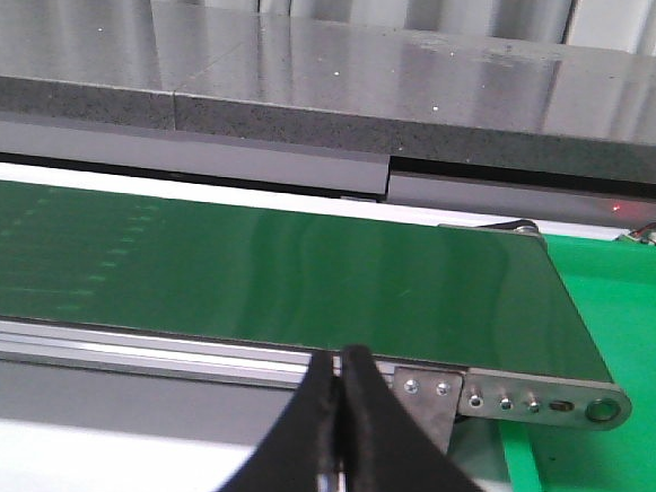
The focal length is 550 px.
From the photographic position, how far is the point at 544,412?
0.274 metres

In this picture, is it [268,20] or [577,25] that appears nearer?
[268,20]

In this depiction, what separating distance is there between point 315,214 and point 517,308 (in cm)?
15.7

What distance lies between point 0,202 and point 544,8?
101.5cm

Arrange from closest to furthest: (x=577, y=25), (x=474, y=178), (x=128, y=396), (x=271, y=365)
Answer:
(x=271, y=365) → (x=128, y=396) → (x=474, y=178) → (x=577, y=25)

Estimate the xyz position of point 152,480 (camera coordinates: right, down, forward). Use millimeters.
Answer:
(-89, 119, 289)

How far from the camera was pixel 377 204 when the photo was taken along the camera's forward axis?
59.7cm

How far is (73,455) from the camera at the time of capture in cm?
29.8

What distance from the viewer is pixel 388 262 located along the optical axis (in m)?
0.356

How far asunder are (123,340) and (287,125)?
32.4 cm

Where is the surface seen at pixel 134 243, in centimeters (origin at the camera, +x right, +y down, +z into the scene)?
(-12.1, -0.2, 35.3)

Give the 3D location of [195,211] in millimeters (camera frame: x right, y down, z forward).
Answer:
(-93, -24, 395)

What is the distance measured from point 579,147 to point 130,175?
18.22 inches

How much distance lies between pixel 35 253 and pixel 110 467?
0.434ft

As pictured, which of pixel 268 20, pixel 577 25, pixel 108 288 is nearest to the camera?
pixel 108 288

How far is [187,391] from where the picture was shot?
0.344m

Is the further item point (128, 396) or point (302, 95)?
point (302, 95)

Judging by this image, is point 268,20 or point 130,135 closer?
point 130,135

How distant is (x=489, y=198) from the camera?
1.955 ft

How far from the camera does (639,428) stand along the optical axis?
13.40 inches

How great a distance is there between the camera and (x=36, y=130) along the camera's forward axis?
580 mm

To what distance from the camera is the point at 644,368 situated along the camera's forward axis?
391 millimetres
